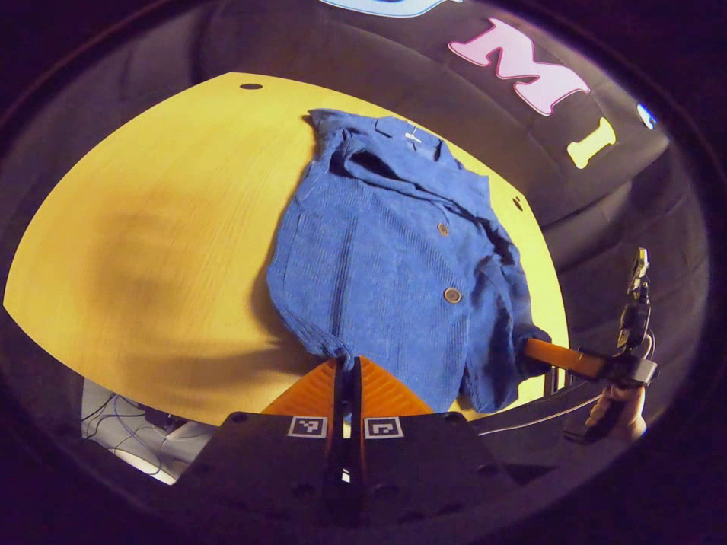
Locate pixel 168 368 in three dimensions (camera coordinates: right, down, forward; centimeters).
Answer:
(-15.3, 8.6, 13.3)

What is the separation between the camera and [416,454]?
5.3cm

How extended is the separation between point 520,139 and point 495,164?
5.33 inches

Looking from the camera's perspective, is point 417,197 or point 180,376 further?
point 417,197

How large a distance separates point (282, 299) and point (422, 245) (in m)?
0.170

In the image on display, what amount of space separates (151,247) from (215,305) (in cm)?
9.7

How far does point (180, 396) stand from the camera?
12.6cm

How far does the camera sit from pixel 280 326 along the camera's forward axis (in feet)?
0.620

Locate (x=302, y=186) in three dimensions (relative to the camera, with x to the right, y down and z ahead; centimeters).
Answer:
(-6.5, -10.9, 24.7)

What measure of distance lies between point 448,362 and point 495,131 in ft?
2.241

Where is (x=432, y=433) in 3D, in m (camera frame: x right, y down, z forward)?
(0.025, 0.062, 0.063)

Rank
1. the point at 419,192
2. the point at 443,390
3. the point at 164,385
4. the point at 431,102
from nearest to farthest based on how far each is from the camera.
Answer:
1. the point at 164,385
2. the point at 443,390
3. the point at 419,192
4. the point at 431,102

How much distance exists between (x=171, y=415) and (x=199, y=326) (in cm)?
9.5

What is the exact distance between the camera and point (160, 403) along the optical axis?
114mm

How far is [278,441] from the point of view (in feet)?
0.188

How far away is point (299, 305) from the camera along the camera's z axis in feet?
0.626

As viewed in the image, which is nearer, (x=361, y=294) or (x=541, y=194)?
(x=361, y=294)

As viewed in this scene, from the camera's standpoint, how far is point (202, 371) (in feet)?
0.477

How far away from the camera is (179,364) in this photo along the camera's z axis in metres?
0.138

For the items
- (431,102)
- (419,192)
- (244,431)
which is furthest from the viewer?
(431,102)

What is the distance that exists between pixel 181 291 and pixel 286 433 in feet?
0.555

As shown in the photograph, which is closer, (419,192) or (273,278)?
(273,278)

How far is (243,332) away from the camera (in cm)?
17.4
